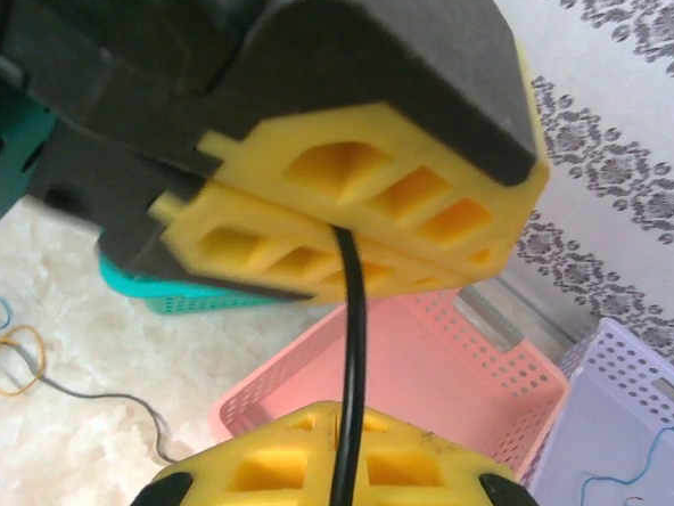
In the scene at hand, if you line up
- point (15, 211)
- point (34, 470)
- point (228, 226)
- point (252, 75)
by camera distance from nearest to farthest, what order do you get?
point (252, 75) → point (228, 226) → point (34, 470) → point (15, 211)

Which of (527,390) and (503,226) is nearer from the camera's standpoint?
(503,226)

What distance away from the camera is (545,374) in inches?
17.75

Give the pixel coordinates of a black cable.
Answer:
(350,319)

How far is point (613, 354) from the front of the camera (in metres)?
0.531

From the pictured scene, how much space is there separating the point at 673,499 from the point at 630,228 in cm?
30.5

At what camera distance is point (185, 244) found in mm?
62

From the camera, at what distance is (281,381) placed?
1.404ft

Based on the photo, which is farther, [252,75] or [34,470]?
[34,470]

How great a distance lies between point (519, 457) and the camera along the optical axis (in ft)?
1.290

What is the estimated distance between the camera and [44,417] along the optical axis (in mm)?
366

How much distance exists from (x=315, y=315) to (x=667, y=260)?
1.312 ft

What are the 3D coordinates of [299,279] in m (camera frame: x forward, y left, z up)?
(0.078, 0.006, -0.005)

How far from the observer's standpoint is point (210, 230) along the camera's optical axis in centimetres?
6.0

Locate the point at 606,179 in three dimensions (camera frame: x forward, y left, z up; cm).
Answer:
(49.8, -30.1, 8.2)

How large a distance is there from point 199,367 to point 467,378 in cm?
29.1

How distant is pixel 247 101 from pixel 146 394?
41.8cm

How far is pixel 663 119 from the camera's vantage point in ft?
1.444

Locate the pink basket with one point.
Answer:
[427,365]
